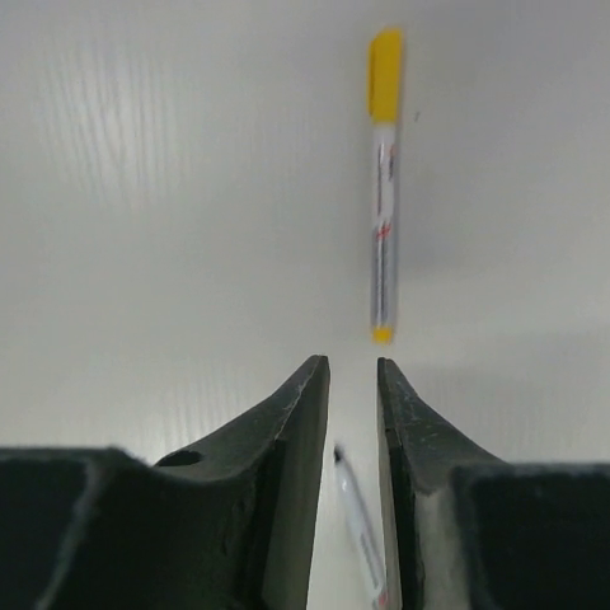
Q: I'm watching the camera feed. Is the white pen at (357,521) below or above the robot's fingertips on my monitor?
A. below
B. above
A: A.
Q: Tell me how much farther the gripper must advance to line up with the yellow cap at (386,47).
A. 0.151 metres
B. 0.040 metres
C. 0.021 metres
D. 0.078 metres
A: A.
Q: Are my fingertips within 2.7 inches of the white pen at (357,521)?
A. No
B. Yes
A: A.
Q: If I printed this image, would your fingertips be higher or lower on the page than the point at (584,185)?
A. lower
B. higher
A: A.
